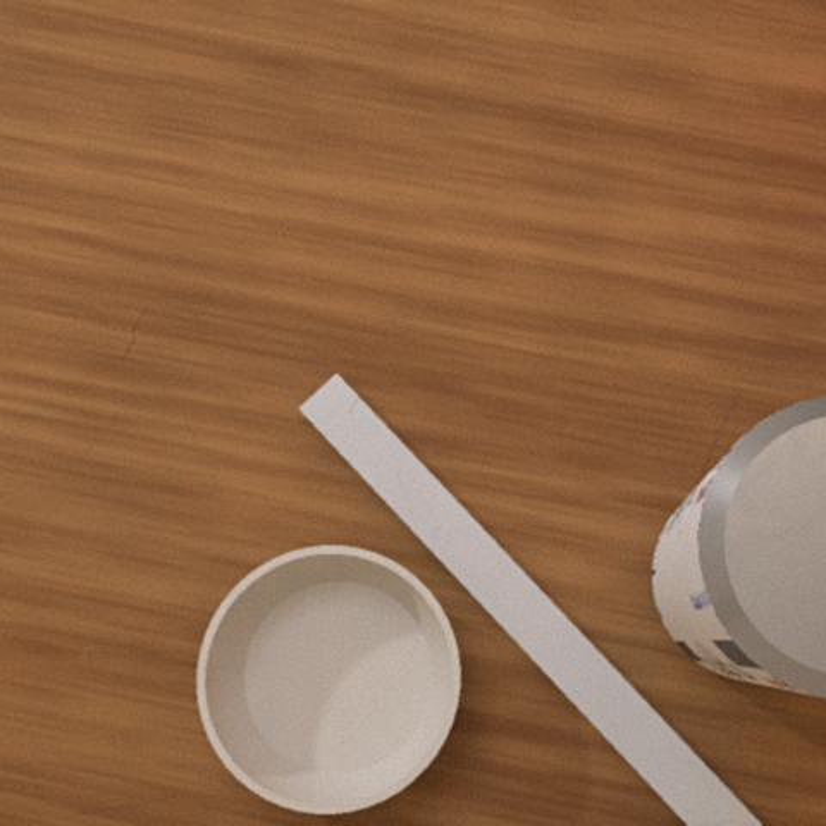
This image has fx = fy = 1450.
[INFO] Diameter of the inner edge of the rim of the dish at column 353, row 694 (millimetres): 61
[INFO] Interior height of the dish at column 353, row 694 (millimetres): 16
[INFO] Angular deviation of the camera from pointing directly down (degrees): 11
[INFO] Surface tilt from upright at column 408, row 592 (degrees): 22
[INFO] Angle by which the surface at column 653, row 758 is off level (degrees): 0
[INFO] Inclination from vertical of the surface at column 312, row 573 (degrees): 26
